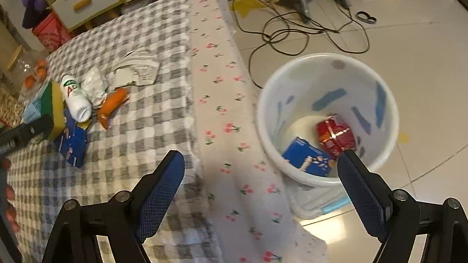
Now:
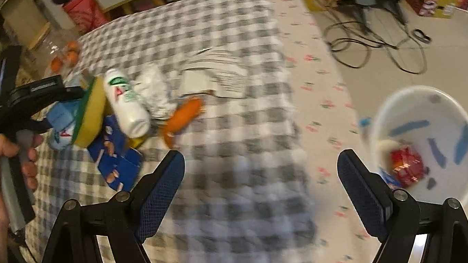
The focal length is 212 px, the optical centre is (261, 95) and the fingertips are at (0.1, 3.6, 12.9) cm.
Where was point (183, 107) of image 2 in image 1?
[112, 95]
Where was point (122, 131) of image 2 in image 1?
[73, 117]
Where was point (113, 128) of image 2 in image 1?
[67, 117]
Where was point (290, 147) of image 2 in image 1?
[183, 116]
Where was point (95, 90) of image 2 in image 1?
[56, 94]
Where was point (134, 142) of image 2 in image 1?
[82, 126]
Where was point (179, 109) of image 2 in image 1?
[109, 96]
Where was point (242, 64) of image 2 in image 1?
[157, 59]
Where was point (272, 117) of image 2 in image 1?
[172, 95]
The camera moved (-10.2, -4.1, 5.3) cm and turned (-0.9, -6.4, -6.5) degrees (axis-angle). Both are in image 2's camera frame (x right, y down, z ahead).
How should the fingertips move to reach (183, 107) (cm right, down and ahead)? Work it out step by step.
Same point in image 1: (112, 95)
Lens distortion: too large to triangulate
Depth ≈ 22.8 cm
Right of the camera ≈ -8.8 cm
Down from the camera ≈ 1.4 cm
From the fingertips = (right, down, depth) − fingertips = (-8.8, 1.4, 22.8) − (0.1, 3.6, 12.9) = (-8.9, -2.2, 9.9) cm
Would closing now pinch that exact spot? no
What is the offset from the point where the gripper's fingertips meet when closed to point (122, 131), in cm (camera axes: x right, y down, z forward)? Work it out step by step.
Same point in image 1: (73, 117)
Lens distortion: too large to triangulate
Depth ≈ 19.8 cm
Right of the camera ≈ -15.5 cm
Down from the camera ≈ 4.0 cm
From the fingertips = (right, down, depth) − fingertips = (-15.5, 4.0, 19.8) − (0.1, 3.6, 12.9) = (-15.6, 0.4, 6.9) cm
Would closing now pinch that exact spot? no
